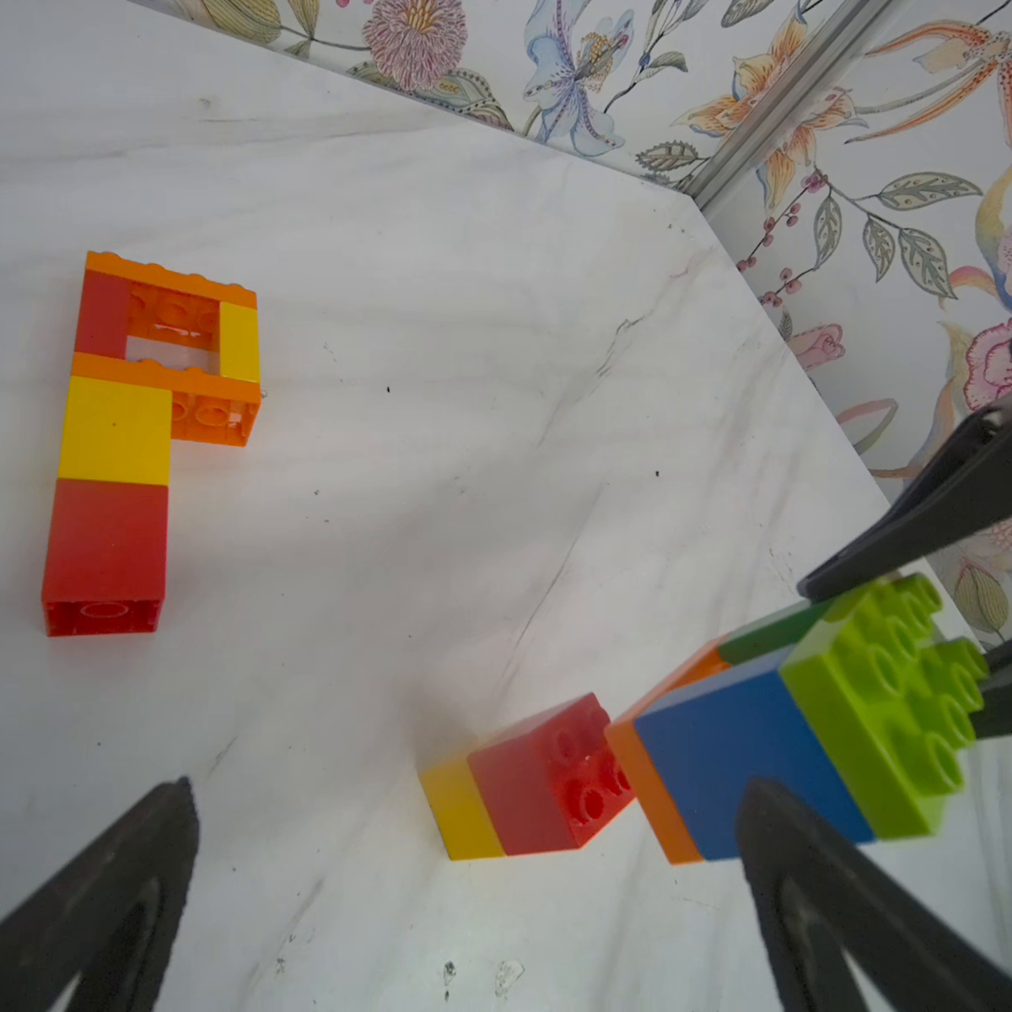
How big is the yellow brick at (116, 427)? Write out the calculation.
Real size ≈ 3.6 cm
Edges: (112, 481), (120, 383)
Size in pixels = sqrt((120 - 112)^2 + (481 - 383)^2) = 98 px
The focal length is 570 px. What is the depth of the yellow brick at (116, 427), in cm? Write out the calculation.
Depth = focal length * real size / size in pixels = 570 * 3.6 / 98 = 20.9 cm
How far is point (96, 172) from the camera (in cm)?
28.0
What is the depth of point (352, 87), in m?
0.437
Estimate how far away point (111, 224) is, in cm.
27.0
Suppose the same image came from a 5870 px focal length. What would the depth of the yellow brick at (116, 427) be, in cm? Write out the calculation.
Depth = focal length * real size / size in pixels = 5870 * 3.6 / 98 = 215.6 cm
